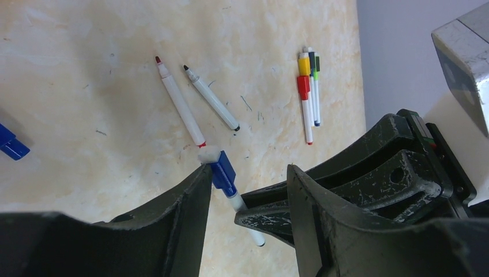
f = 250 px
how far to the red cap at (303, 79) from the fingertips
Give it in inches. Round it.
Approximately 9 inches.
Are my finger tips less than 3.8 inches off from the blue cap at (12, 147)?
No.
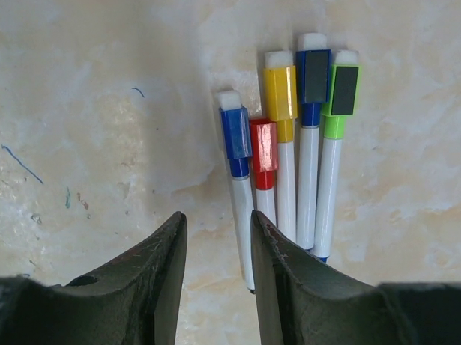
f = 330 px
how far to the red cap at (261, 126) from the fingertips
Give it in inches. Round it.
Approximately 2 inches.
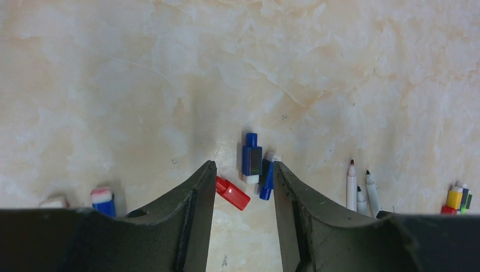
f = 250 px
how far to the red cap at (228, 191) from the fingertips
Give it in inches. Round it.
Approximately 2 inches.
